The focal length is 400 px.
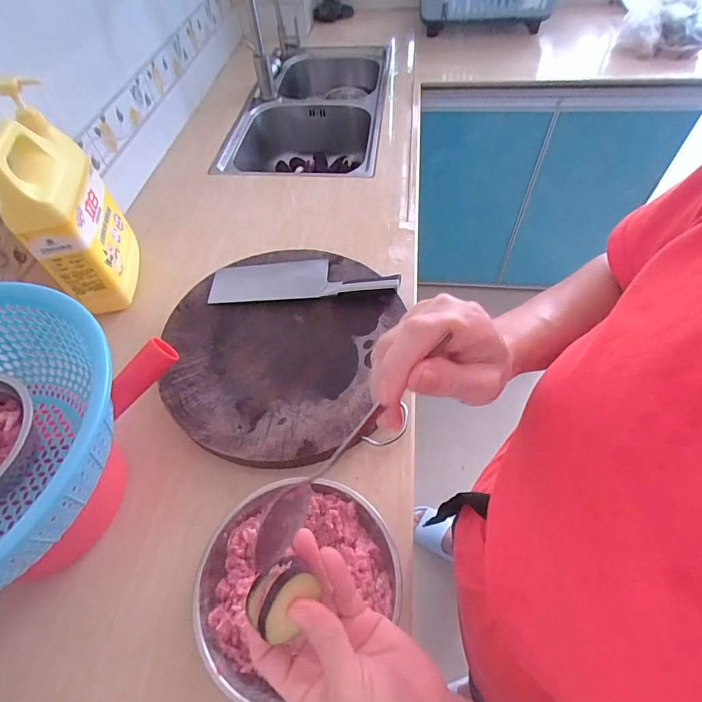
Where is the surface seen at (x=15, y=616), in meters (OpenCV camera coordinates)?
(-0.347, 0.275, 0.416)

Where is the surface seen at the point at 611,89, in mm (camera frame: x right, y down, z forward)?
(663, -667, 1023)

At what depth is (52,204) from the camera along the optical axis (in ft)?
1.665

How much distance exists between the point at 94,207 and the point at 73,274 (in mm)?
113

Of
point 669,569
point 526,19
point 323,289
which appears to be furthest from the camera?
point 526,19

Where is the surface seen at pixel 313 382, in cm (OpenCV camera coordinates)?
(-5.0, 4.1, 53.3)

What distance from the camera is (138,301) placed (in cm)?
69.4

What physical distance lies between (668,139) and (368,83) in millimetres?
889

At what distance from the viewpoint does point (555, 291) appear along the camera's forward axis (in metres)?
0.355

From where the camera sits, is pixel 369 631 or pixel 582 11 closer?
pixel 369 631

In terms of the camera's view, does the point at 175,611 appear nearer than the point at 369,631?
No

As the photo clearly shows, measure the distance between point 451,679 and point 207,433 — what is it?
96.5 centimetres

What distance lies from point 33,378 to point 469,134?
1.173 metres

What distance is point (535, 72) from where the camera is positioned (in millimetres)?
1232

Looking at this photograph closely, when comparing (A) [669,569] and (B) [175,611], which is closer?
(A) [669,569]

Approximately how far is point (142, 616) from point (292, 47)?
1.560m

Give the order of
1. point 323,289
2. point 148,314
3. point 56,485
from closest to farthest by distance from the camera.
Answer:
1. point 56,485
2. point 323,289
3. point 148,314

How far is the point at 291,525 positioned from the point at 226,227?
2.278 ft

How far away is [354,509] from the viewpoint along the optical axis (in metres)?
0.443

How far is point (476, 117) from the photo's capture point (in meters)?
1.106

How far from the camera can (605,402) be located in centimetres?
21.8

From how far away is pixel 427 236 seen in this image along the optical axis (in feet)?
4.608

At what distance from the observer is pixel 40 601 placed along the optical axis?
1.410ft
